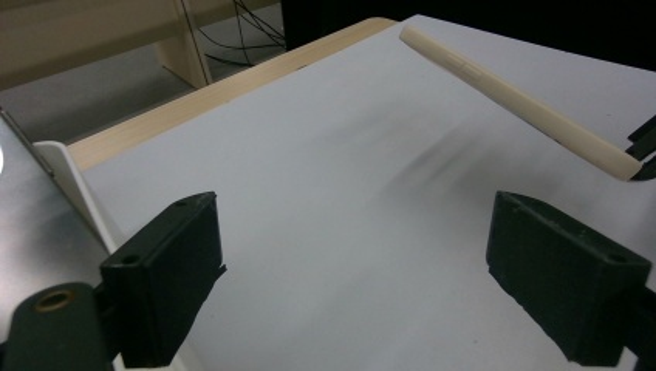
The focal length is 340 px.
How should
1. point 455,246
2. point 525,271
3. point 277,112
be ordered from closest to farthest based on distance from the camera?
point 525,271 < point 455,246 < point 277,112

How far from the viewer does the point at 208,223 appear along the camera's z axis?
0.089 meters

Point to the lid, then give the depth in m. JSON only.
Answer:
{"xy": [526, 105], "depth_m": 0.192}

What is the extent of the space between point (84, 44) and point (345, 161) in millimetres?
1488

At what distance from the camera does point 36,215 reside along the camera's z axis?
201 millimetres

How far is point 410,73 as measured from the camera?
44.7 centimetres

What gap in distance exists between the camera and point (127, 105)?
5.713 feet

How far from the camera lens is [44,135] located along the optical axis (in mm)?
1593

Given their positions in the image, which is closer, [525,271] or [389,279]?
[525,271]

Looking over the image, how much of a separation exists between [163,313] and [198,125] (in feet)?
1.143

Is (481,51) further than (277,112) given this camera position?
Yes

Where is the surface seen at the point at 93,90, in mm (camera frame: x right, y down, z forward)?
(-1321, -539, 1878)

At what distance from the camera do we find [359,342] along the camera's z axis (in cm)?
20.9

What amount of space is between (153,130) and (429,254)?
35.7 centimetres

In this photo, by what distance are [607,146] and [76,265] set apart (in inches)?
12.55

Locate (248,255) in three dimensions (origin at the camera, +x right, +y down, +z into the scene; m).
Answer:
(-0.061, 0.054, 0.258)

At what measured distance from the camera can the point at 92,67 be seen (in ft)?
6.851

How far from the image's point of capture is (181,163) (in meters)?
0.338
